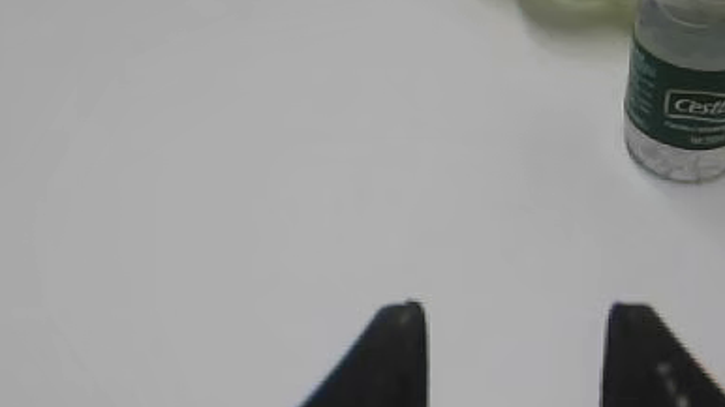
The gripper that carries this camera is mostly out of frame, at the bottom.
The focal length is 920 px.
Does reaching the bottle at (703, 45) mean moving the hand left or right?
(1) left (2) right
2
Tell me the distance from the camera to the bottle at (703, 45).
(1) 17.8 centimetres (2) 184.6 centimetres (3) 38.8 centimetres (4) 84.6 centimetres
3
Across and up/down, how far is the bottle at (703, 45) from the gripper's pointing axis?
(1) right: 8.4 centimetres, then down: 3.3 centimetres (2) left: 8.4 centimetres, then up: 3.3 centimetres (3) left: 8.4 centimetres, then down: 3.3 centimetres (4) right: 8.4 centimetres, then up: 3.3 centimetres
1
